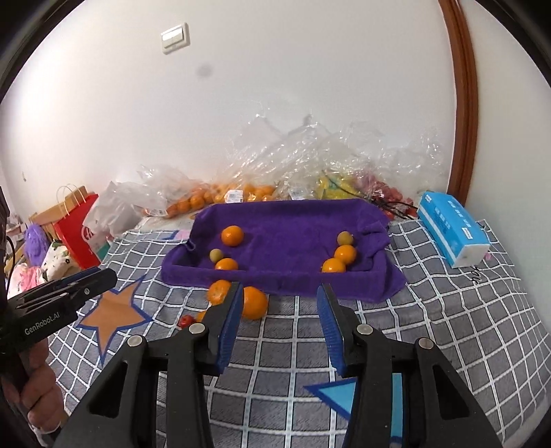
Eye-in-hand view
Q1. How much farther from the camera is the point at (158, 208) than the point at (250, 280)?
A) 36.1 cm B) 16.7 cm
A1. B

Q2. How much farther from the camera is the point at (388, 133) than the point at (450, 210)?
A) 16.6 cm B) 5.1 cm C) 9.2 cm D) 2.8 cm
A2. A

Q3. Let me know whether the point at (281, 179) is farther from the camera than 110 cm.
A) No B) Yes
A3. A

